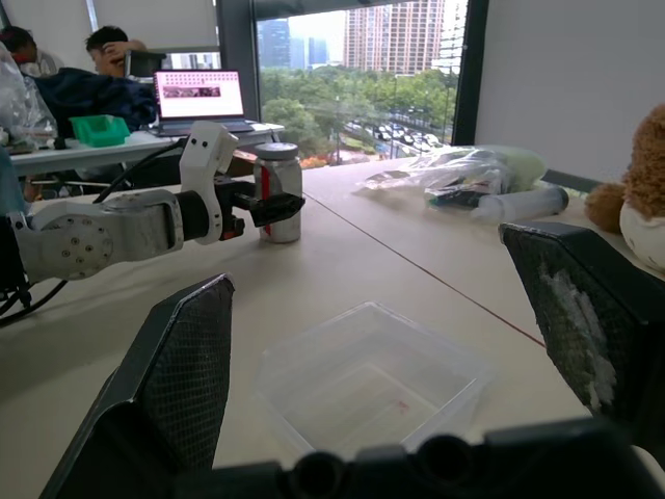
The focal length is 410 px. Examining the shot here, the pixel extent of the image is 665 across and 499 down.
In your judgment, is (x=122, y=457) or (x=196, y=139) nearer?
(x=122, y=457)

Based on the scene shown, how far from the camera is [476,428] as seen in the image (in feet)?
0.800

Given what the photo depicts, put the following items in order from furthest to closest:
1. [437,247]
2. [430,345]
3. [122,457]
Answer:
[437,247] > [430,345] > [122,457]

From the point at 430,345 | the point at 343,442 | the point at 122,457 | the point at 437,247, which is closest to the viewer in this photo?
the point at 122,457

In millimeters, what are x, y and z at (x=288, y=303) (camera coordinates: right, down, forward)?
(-35, 50, 365)

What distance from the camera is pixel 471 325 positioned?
34.2 centimetres

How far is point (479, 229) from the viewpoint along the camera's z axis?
1.839 feet

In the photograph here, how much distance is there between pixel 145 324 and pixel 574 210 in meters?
0.674

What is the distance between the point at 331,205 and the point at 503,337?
354 mm

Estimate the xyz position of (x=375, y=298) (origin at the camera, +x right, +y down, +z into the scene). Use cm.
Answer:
(4.4, 4.8, 37.8)

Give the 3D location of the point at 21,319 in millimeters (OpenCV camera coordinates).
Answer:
(-244, 58, 320)

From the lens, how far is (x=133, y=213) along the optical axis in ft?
1.150

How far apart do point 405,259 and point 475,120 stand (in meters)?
0.579

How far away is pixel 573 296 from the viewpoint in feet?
0.236

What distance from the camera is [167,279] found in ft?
1.278

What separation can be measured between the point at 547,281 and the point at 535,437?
0.130 ft

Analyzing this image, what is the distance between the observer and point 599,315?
0.065 meters

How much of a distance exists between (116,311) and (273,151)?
242 mm

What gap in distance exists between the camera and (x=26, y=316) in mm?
323

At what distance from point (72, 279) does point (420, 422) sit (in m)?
0.293

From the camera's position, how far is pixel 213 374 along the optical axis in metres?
0.082

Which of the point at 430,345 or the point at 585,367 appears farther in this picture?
the point at 430,345

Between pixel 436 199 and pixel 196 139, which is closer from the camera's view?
pixel 196 139
